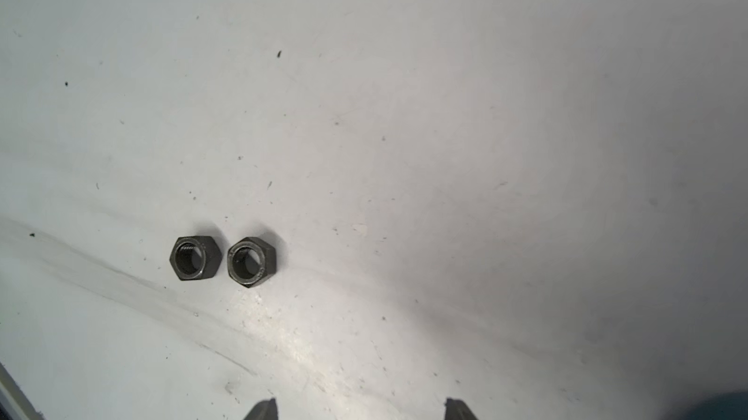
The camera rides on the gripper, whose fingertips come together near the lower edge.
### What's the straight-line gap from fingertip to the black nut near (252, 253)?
0.113 m

